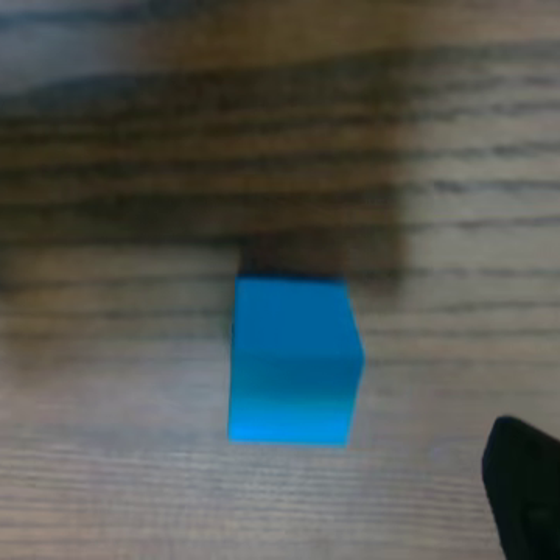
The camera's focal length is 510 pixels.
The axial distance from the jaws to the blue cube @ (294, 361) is 0.007 m.
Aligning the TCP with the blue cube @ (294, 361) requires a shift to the right.
